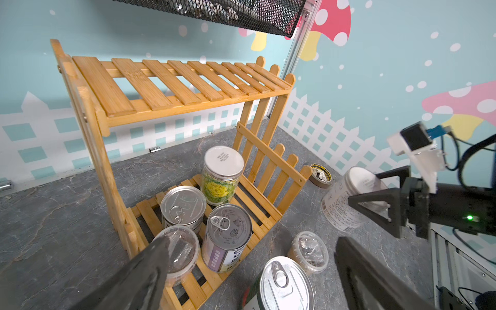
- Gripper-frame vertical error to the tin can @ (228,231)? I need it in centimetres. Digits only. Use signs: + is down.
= 14.4
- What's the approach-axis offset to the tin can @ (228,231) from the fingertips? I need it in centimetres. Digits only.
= 12.8
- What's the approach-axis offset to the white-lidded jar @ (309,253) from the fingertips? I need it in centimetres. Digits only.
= 15.0
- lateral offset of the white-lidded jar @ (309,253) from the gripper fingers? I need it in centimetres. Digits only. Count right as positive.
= 11.2
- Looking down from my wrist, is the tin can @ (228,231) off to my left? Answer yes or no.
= yes
